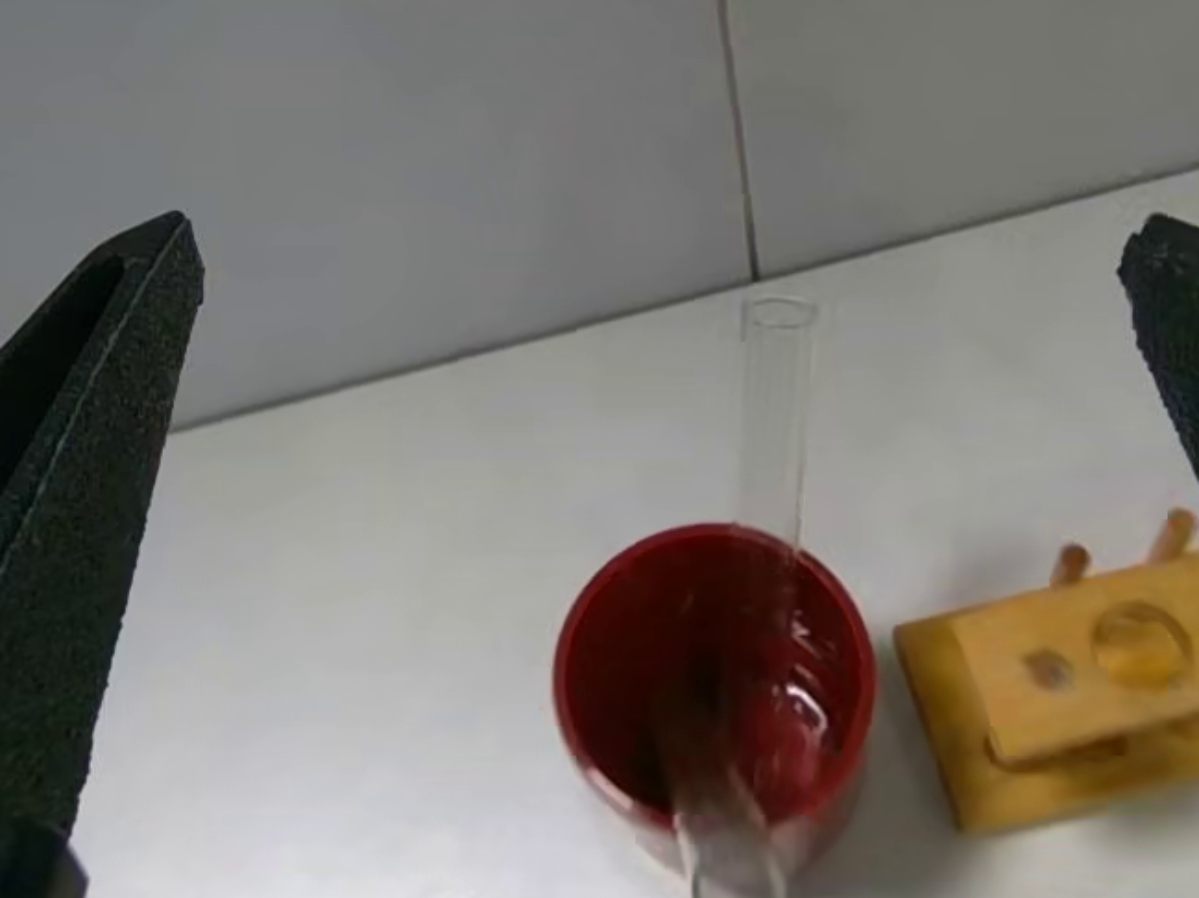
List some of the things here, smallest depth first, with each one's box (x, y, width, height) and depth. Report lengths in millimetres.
red cup: [552, 525, 326, 353], 353 mm
clear test tube: [735, 296, 83, 255], 470 mm

